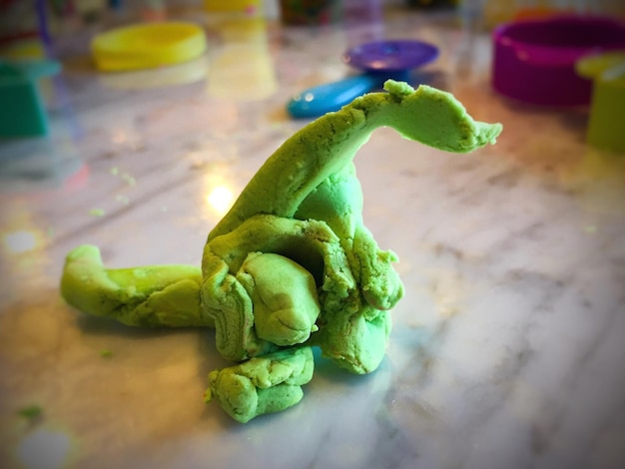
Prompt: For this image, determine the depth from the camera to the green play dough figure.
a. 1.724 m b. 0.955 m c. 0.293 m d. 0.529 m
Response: c. 0.293 m

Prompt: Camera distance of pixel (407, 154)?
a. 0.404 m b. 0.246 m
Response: a. 0.404 m

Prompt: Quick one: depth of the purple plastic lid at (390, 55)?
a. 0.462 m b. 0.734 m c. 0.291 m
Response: a. 0.462 m

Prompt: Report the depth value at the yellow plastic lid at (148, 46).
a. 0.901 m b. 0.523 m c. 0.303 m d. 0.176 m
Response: b. 0.523 m

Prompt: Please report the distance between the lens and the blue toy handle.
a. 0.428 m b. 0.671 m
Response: a. 0.428 m

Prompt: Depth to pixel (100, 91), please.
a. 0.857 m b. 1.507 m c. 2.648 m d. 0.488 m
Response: d. 0.488 m

